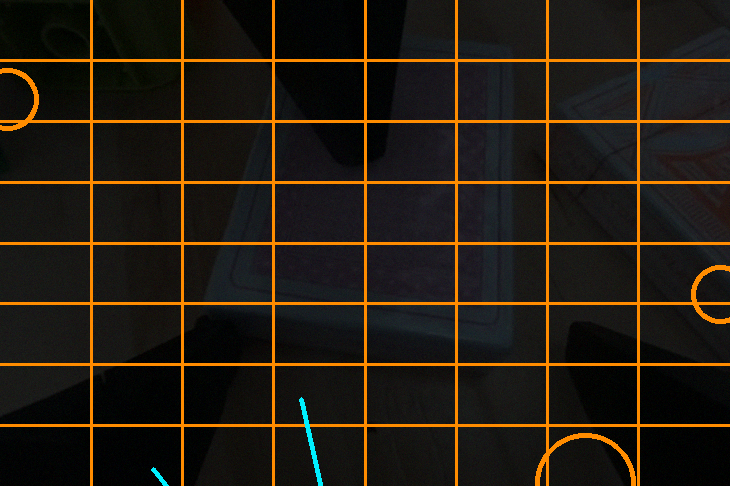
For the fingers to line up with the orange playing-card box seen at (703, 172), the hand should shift 7 centimetres right.
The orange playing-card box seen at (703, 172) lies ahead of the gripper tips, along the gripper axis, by 2 centimetres.
